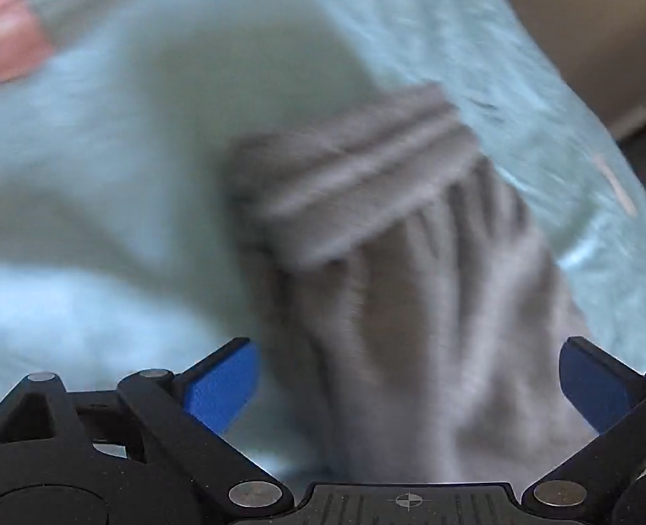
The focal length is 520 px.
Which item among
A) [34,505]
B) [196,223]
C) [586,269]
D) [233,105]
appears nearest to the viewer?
[34,505]

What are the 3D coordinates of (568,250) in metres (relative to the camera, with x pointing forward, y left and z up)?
(0.370, -0.190, 0.007)

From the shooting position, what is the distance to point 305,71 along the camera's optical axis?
0.285 metres

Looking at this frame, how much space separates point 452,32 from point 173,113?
0.300 m

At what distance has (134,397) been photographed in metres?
0.090

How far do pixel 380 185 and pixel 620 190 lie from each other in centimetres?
41.1

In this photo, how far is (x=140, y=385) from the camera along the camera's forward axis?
0.314 feet

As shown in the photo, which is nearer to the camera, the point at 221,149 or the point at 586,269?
the point at 221,149

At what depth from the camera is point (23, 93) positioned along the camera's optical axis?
0.588ft

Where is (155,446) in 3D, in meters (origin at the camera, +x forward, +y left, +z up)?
(0.079, 0.028, -0.030)

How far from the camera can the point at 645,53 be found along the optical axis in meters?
1.403

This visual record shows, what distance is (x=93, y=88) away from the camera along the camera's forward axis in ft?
0.653

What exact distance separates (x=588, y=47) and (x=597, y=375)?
1.808 meters

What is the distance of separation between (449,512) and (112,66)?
221 mm

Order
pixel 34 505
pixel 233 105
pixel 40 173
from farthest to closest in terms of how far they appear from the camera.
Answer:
pixel 233 105 > pixel 40 173 > pixel 34 505

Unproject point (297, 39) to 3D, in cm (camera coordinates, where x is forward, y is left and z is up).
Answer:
(29.3, 1.9, 13.4)

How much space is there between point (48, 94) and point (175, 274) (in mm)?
94

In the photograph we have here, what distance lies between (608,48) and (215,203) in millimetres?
1764

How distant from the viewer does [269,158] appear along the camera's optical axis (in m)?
0.195

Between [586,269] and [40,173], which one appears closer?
[40,173]

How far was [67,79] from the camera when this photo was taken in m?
0.194

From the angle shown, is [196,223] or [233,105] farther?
[233,105]

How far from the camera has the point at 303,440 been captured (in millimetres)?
187
